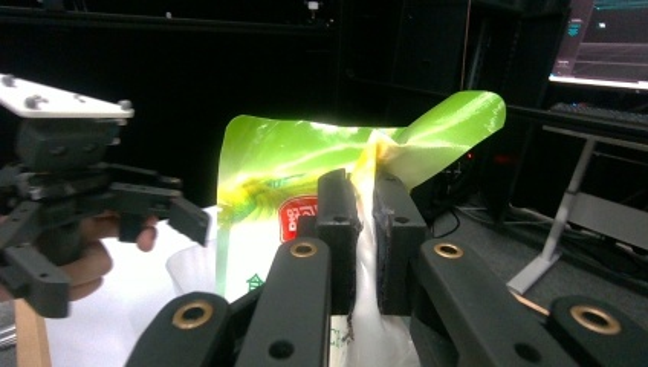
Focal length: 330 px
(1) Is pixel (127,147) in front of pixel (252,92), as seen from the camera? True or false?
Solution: True
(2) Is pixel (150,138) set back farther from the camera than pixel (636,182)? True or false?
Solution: False
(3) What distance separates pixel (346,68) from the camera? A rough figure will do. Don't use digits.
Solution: One hundred fifty-six centimetres
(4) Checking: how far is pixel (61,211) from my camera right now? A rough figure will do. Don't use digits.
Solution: Twenty-two centimetres
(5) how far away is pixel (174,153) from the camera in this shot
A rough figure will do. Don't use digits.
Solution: One hundred twenty-six centimetres
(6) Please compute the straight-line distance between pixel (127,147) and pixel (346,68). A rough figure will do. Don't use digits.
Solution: Ninety-eight centimetres
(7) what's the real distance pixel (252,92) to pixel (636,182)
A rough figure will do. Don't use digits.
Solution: One hundred seventy centimetres
